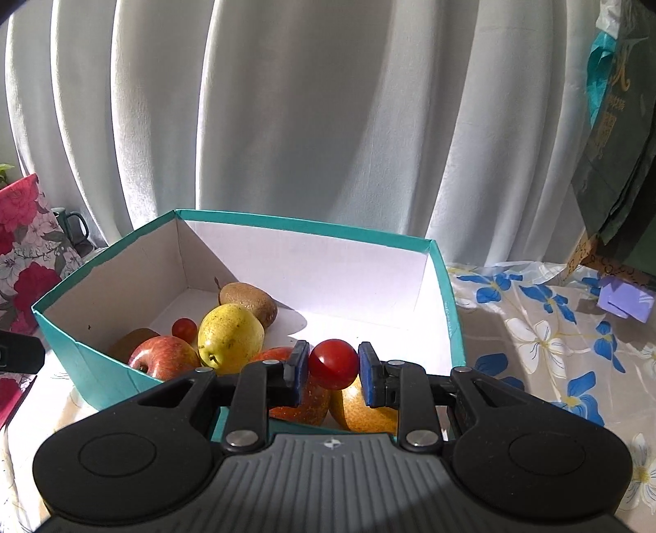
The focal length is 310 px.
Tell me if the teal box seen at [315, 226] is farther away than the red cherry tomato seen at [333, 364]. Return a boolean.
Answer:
true
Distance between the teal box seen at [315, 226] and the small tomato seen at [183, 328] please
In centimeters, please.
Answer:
about 16.5 centimeters
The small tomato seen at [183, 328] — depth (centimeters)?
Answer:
about 27.7 centimeters
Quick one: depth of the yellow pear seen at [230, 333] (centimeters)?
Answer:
about 22.6 centimeters
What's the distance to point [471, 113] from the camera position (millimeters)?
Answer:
about 340 millimeters
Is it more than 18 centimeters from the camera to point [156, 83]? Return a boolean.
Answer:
true
